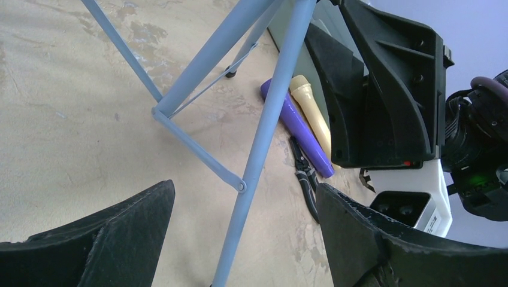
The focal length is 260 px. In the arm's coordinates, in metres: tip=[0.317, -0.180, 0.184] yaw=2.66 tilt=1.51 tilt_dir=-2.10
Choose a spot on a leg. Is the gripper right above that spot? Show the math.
Leg: pixel (254, 161)
Going straight down, the gripper lands at: (139, 251)
Gap right in the image ~ 0.028 m
Gap up in the image ~ 0.043 m
Image right, in the arm's axes = (cos(yaw), sin(yaw)) = (cos(2.66), sin(2.66)) = (-0.886, 0.463)
Image up, in the arm's axes = (-sin(yaw), cos(yaw)) = (-0.463, -0.886)
Move = gap right * image right + gap up * image up = 0.028 * (-0.886, 0.463) + 0.043 * (-0.463, -0.886) = (-0.045, -0.025) m
Target = tip + move = (0.317, -0.180) + (-0.045, -0.025) = (0.272, -0.205) m
Distance to move = sqrt((-0.045)**2 + (-0.025)**2) = 0.051 m
Lined up (within 0.02 m)? 0.051 >= 0.02, so no
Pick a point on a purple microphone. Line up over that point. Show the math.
Purple microphone: pixel (293, 122)
Going straight down, the gripper lands at: (139, 251)
Gap right in the image ~ 0.221 m
Gap up in the image ~ 0.279 m
Image right, in the arm's axes = (cos(yaw), sin(yaw)) = (cos(2.66), sin(2.66)) = (-0.886, 0.463)
Image up, in the arm's axes = (-sin(yaw), cos(yaw)) = (-0.463, -0.886)
Move = gap right * image right + gap up * image up = 0.221 * (-0.886, 0.463) + 0.279 * (-0.463, -0.886) = (-0.325, -0.145) m
Target = tip + move = (0.317, -0.180) + (-0.325, -0.145) = (-0.008, -0.325) m
Distance to move = sqrt((-0.325)**2 + (-0.145)**2) = 0.356 m
Lined up to begin with (within 0.02 m)? 0.356 >= 0.02, so no
